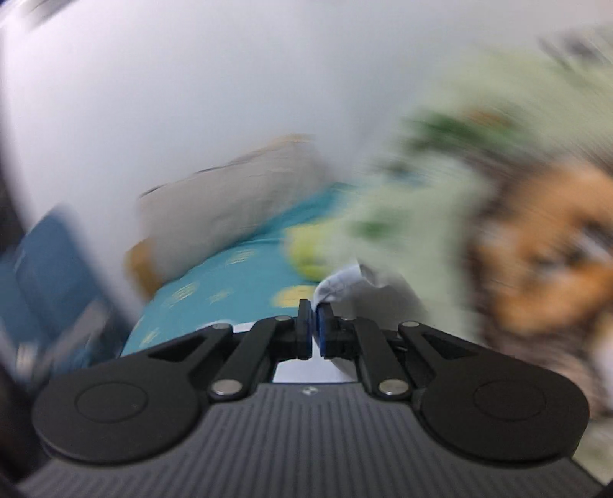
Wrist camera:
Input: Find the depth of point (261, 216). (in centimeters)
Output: Point (261, 216) lies at roughly 91 cm from the camera.
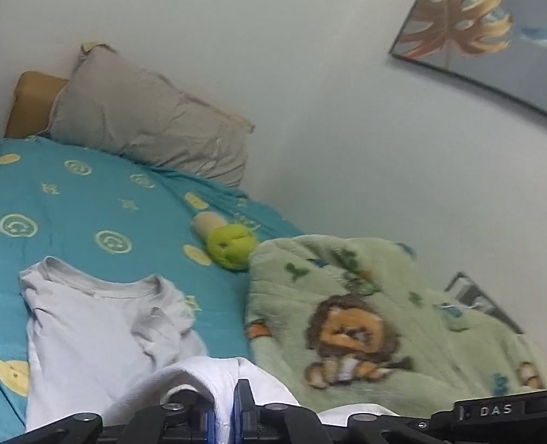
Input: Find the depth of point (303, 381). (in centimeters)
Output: Point (303, 381) lies at roughly 61 cm from the camera.
